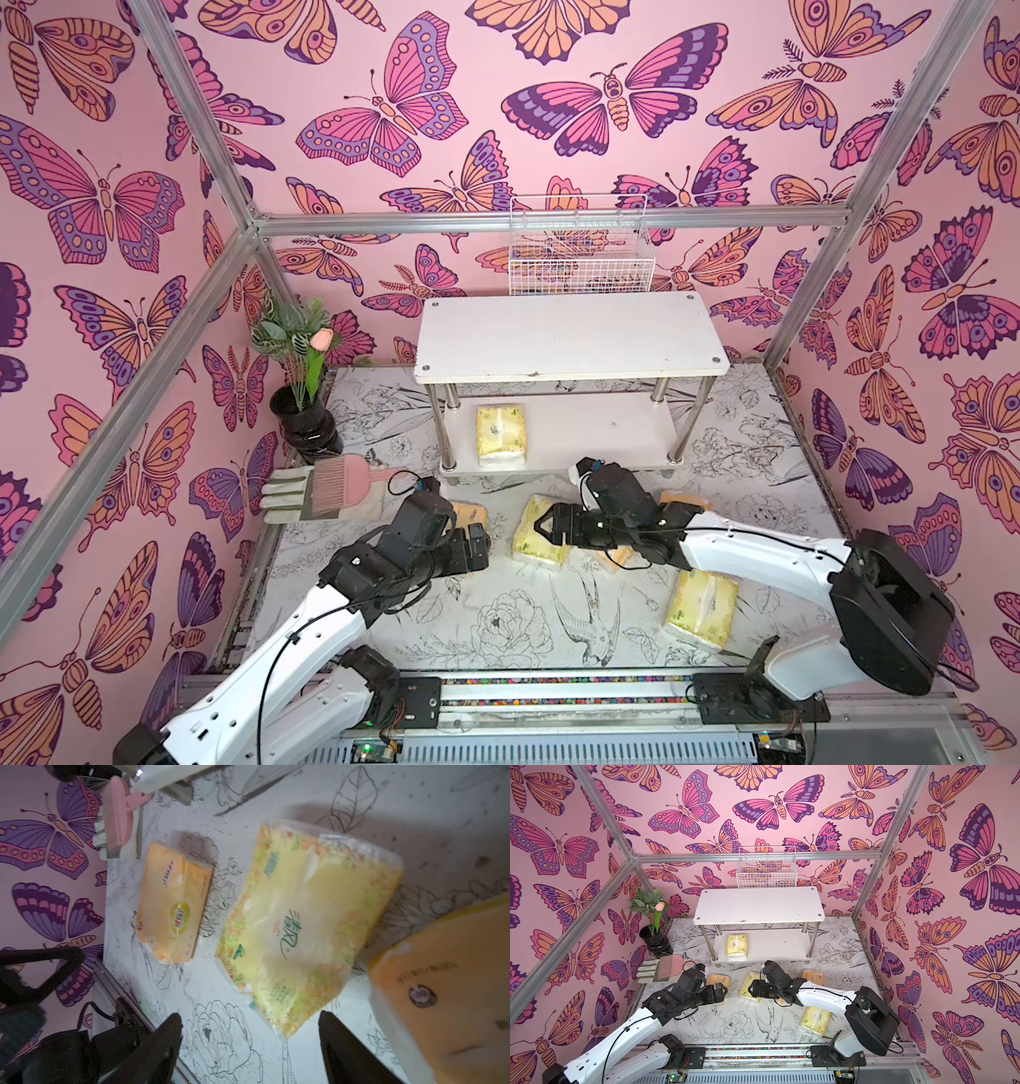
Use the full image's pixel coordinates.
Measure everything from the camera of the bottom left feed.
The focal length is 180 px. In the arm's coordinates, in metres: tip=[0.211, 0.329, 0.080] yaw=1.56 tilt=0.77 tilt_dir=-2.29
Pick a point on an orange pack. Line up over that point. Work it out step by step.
Orange pack: at (446, 985)
Spot straight below the gripper: (284, 999)
Offset right in the picture ≈ 0.079 m
Offset up in the picture ≈ 0.025 m
Picture right, in the arm's axes = (cos(yaw), sin(yaw)) = (cos(1.56), sin(1.56)) = (0.011, 1.000)
Picture up, in the arm's axes = (-sin(yaw), cos(yaw)) = (-1.000, 0.011)
Move = offset right · picture right + offset up · picture up = 0.079 · (0.011, 1.000) + 0.025 · (-1.000, 0.011) = (-0.024, 0.079) m
Goal = tip + move = (0.211, 0.329) + (-0.024, 0.079) = (0.187, 0.408) m
Distance to move = √((-0.024)² + 0.079²) = 0.083 m
Lined up to begin with (within 0.02 m)? 0.083 ≥ 0.02, so no
